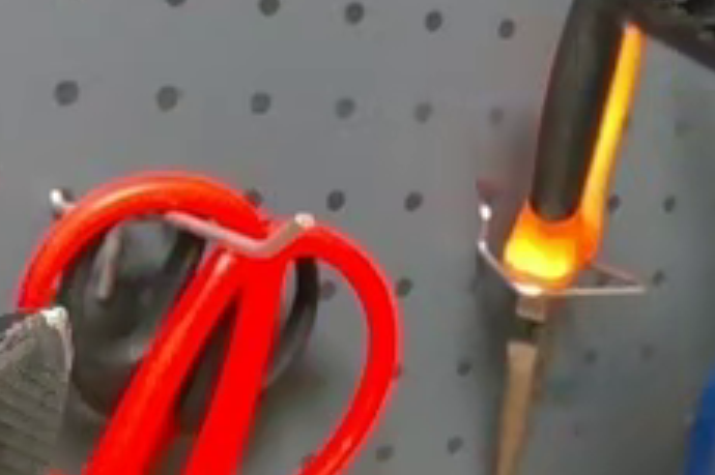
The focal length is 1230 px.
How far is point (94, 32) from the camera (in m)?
0.273
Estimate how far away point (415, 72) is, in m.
0.320
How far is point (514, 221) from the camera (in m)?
0.336
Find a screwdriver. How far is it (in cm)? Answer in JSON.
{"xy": [598, 60], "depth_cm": 28.6}
